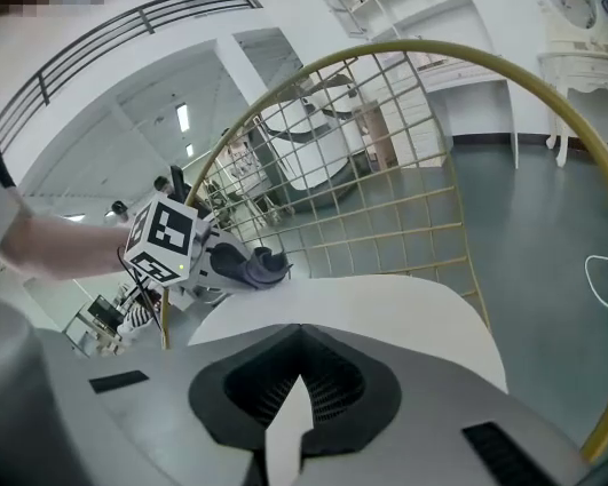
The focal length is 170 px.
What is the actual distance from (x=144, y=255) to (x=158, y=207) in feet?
0.18

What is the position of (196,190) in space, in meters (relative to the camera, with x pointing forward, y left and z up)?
(0.311, 0.220, 0.107)

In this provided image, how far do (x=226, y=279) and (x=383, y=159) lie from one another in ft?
5.78

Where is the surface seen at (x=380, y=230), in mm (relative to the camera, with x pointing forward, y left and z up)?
(1025, -478, 78)

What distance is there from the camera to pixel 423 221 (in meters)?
0.85

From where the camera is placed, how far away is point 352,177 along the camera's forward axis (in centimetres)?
155.5

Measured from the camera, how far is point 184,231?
0.19 m

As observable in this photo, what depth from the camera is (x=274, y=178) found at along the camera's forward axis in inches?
66.12

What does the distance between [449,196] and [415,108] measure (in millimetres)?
741

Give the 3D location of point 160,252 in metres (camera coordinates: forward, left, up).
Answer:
(0.154, 0.154, -0.011)

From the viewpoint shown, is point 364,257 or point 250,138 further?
point 250,138

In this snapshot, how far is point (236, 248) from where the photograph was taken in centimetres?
27.7

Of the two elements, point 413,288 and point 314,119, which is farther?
point 314,119

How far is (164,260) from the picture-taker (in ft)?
0.51

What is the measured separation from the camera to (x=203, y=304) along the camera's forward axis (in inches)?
52.39

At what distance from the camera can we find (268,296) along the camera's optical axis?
28.8cm

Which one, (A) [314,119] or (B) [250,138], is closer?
(A) [314,119]

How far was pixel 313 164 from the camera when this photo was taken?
4.478 feet

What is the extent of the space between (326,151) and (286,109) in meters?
0.48

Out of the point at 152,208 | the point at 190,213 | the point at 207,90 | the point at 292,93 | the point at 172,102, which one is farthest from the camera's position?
the point at 207,90

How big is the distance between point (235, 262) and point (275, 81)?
19.577 feet

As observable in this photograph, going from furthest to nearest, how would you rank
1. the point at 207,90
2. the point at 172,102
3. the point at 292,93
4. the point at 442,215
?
the point at 207,90 → the point at 172,102 → the point at 292,93 → the point at 442,215

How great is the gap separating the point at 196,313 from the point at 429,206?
191.0 centimetres
